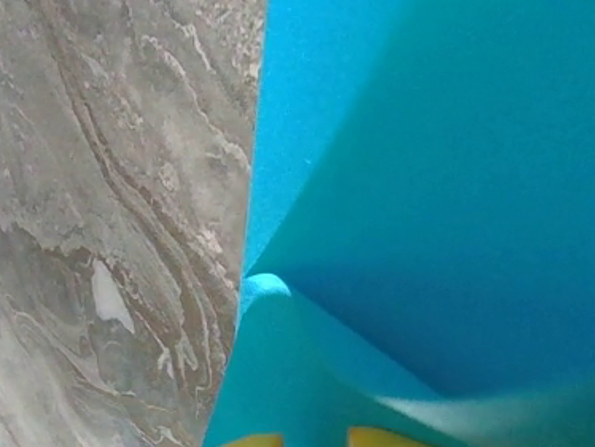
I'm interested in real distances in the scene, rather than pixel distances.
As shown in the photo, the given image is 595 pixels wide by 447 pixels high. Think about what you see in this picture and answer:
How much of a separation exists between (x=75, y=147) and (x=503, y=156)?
113 millimetres

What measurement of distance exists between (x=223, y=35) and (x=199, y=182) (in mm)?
27

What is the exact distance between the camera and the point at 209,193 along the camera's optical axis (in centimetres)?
10.8

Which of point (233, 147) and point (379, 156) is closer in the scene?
point (379, 156)

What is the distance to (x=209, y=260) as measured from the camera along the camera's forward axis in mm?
114

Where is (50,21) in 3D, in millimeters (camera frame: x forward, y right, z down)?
(140, -55, -45)

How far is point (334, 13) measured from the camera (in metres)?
0.07

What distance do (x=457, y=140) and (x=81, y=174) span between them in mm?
108

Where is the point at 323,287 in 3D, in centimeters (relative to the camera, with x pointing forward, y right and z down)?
(8.7, 0.4, 0.9)

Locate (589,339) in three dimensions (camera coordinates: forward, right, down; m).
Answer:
(0.060, 0.029, 0.011)

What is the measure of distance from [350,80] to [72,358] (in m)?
0.15

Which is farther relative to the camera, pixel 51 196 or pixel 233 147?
pixel 51 196

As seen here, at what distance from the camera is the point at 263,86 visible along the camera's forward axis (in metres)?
0.09

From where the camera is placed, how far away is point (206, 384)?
0.13 metres

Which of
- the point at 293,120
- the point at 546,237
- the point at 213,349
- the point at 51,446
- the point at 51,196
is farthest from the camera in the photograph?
the point at 51,446

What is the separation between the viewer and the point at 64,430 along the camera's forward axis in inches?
8.94

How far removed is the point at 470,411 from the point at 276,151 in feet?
0.14

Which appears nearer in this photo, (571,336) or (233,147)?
(571,336)

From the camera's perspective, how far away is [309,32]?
0.256 ft

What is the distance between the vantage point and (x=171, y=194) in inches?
4.67

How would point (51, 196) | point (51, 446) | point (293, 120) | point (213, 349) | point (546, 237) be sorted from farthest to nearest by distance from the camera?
1. point (51, 446)
2. point (51, 196)
3. point (213, 349)
4. point (293, 120)
5. point (546, 237)

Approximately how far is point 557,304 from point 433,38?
30 millimetres

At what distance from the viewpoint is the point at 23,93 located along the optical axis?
0.539 ft
